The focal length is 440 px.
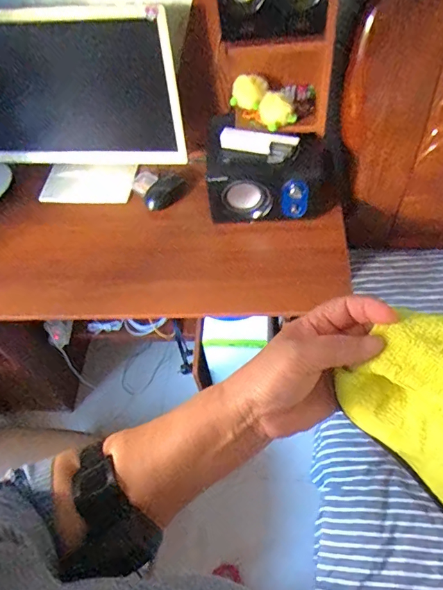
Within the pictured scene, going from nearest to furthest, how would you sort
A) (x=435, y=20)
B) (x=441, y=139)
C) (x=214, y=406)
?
(x=214, y=406) → (x=435, y=20) → (x=441, y=139)

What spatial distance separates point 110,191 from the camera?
1173 millimetres

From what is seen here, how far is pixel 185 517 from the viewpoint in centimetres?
109.1

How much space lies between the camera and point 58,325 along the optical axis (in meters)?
1.300

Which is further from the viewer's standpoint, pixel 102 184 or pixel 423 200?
pixel 102 184

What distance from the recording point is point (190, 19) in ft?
2.822

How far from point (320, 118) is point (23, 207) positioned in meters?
0.719

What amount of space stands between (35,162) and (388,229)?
2.949 ft

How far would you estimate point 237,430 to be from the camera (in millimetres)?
340

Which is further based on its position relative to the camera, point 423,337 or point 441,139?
point 441,139

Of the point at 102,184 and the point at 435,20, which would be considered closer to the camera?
the point at 435,20

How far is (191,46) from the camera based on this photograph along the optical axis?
2.974 ft

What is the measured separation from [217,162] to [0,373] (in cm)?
92.8

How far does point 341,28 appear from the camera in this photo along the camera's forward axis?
73.7 centimetres

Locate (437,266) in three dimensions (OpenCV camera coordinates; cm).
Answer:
(53.8, -7.0, 110.4)

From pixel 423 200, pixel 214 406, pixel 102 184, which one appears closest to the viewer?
pixel 214 406

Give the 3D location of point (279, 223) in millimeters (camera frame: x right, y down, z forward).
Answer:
(123, -153, 945)

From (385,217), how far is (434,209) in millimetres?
140

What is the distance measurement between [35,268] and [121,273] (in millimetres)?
181

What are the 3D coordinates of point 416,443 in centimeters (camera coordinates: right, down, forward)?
(13.6, 10.4, 31.1)

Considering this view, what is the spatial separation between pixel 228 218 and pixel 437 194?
513 millimetres

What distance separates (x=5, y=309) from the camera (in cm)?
92.4

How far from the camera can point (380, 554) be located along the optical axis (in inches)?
31.37
